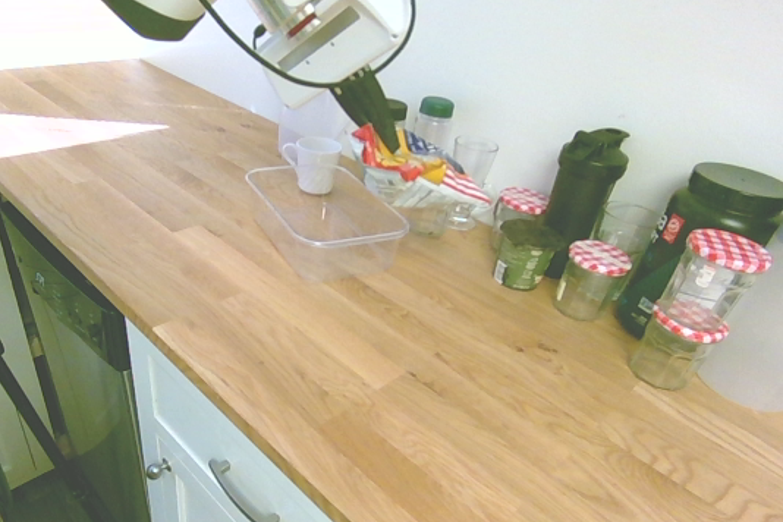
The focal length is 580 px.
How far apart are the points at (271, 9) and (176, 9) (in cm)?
10.8
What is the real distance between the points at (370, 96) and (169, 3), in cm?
22.7
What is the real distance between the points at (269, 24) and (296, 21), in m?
0.029
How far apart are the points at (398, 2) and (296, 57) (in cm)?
13.6
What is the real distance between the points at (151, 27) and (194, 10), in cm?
4.1
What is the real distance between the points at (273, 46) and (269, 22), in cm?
5.3
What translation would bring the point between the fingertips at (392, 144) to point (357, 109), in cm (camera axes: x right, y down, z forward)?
-4.3, -3.2, -2.3
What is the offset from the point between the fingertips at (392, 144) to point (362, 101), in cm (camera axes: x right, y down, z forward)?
-3.7, -3.5, -3.5
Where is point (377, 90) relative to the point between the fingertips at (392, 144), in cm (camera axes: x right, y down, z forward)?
-2.1, -4.8, -3.6
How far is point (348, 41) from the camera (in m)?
0.584
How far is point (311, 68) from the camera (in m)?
0.637
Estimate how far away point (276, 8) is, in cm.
57.6
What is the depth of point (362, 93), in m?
0.630
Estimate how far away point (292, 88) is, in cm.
67.7
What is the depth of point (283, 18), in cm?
58.1
